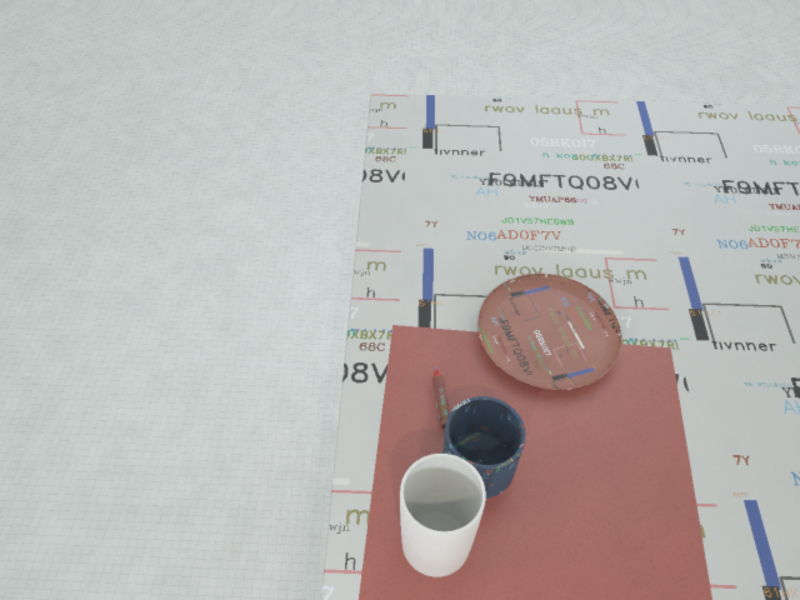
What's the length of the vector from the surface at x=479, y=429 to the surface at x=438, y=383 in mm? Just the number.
79
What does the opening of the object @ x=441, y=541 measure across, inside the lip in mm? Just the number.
77
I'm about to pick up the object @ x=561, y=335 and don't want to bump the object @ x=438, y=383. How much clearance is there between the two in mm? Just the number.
67
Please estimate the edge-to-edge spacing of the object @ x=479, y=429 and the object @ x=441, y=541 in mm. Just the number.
24
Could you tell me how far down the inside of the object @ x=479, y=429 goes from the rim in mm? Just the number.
79
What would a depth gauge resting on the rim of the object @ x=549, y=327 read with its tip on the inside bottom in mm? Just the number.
10
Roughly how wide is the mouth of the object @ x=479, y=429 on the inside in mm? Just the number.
81
